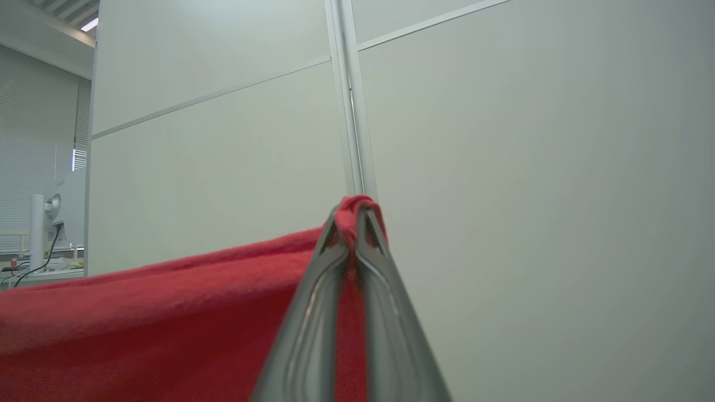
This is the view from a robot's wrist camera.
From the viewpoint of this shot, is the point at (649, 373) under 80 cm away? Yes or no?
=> yes
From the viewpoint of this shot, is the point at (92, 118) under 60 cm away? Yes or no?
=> no
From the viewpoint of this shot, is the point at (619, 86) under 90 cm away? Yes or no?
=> yes
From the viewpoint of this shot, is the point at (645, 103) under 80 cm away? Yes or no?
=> yes
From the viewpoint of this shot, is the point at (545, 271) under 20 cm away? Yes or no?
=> no
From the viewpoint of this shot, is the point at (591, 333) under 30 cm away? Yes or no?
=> no
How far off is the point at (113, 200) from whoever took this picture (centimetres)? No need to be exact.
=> 91 cm
